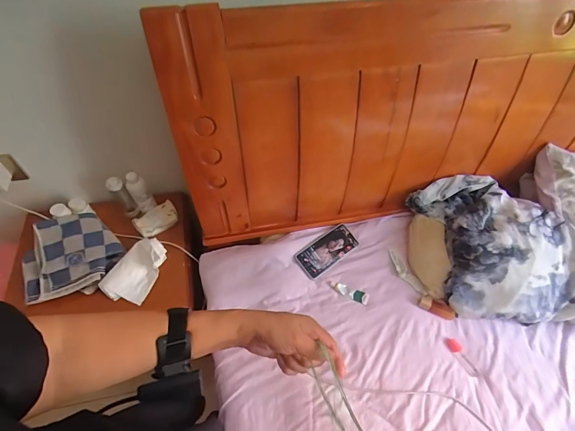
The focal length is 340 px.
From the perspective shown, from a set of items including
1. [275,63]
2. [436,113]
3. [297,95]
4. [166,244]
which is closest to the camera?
[275,63]

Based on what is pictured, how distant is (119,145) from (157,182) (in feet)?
0.558

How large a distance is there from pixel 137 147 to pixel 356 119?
0.577 m

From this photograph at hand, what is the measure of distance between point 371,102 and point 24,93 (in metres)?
0.798

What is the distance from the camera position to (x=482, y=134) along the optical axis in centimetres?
79.8

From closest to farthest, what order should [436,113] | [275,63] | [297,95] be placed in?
[275,63], [297,95], [436,113]

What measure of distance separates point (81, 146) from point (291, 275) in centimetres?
66.7

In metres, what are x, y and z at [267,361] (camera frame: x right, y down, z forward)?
(-0.044, 0.316, 0.727)

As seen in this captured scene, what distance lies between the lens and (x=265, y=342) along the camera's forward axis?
0.408 metres

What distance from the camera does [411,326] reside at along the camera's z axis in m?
0.760

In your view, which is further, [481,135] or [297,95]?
[481,135]

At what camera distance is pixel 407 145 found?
0.799 m

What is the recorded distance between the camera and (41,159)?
37.56 inches

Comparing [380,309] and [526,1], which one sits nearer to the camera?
[526,1]

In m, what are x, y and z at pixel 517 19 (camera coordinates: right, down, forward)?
(0.429, -0.366, 0.624)

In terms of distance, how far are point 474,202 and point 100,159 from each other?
1.008 meters

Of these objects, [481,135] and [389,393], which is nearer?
[389,393]

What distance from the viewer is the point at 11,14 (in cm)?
62.1

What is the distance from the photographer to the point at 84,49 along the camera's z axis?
0.616 m

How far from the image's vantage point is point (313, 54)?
1.946 feet

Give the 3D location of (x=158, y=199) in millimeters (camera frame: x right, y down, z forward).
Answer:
(-369, -45, 961)

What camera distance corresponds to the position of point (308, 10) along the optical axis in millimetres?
537

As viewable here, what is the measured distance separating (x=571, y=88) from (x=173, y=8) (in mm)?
853
